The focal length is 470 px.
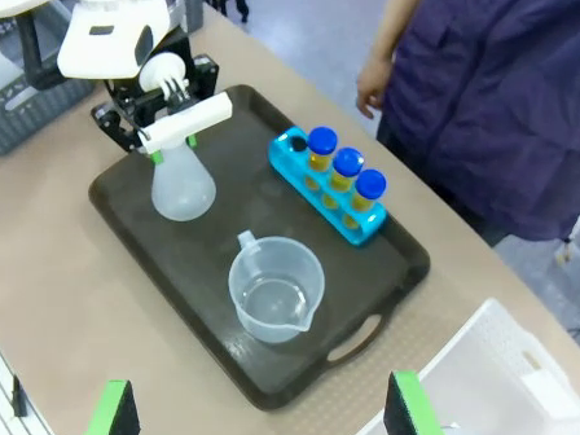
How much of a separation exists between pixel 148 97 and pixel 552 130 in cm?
47.2

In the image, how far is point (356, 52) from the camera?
2003mm

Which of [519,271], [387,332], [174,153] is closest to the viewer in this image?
[174,153]

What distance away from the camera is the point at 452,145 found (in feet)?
2.14

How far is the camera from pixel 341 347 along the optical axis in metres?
0.55

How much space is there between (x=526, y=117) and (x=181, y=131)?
422 millimetres

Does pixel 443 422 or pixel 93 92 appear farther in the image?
pixel 93 92

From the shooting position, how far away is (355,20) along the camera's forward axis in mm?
2105

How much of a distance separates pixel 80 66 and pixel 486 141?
50.7cm

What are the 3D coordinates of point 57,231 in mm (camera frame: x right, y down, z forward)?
(-322, 15, 600)

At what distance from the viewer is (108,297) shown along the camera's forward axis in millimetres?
564

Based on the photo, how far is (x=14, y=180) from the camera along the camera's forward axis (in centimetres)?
63.3

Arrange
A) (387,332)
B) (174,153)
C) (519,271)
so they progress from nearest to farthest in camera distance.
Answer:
(174,153) → (387,332) → (519,271)

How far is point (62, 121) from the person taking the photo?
2.240 ft

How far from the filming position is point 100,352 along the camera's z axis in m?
0.53

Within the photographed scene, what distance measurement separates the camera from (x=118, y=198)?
621 mm

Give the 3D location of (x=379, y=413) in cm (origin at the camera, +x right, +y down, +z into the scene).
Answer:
(10.7, 22.5, 50.6)

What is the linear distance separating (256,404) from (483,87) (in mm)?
479

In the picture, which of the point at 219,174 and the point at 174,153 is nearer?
the point at 174,153

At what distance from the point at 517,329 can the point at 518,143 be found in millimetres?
240

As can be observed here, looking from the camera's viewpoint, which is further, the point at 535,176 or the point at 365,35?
the point at 365,35

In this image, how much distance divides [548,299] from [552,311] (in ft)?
0.15

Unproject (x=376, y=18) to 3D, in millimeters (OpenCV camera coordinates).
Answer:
(424, -960, 2117)
